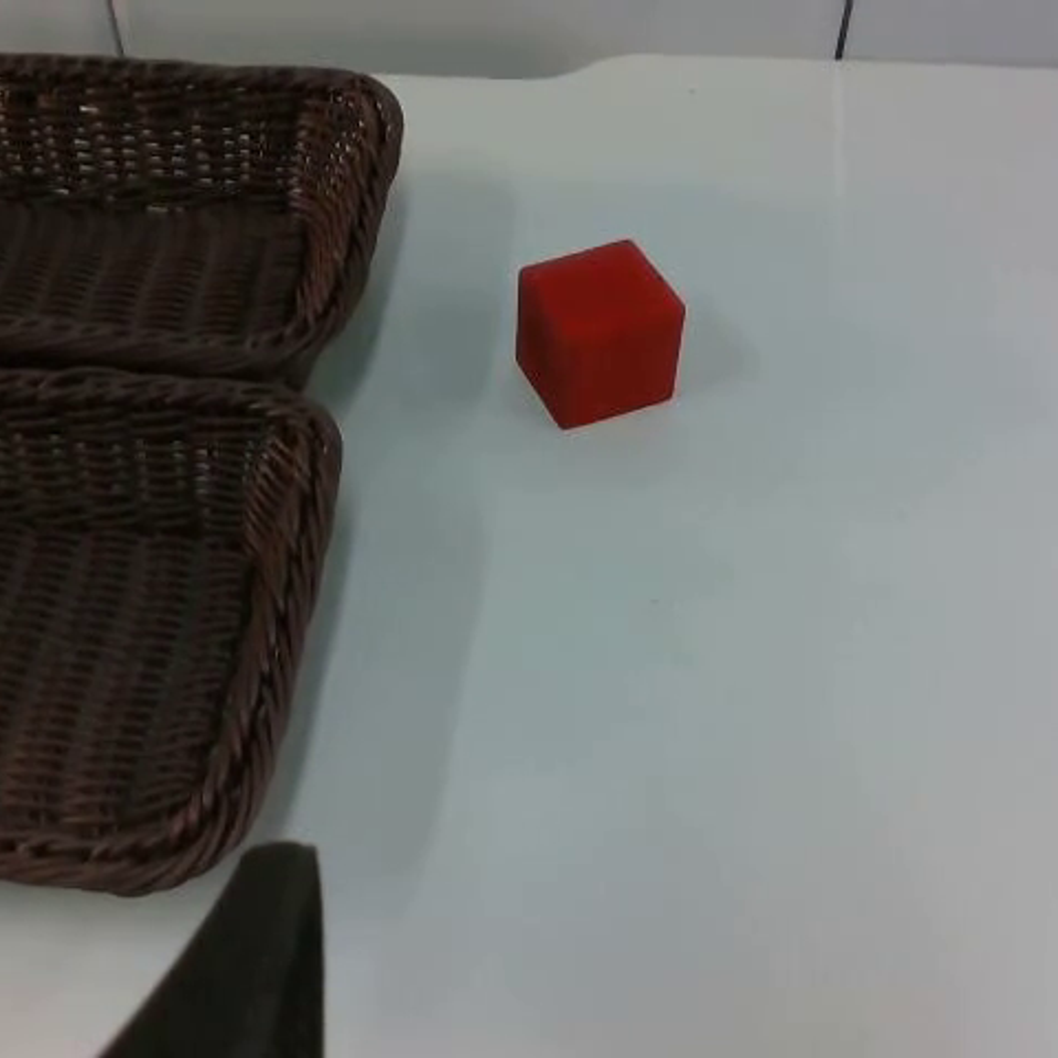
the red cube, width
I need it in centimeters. ~7.1 cm
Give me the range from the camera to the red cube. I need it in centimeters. ~51.3 cm
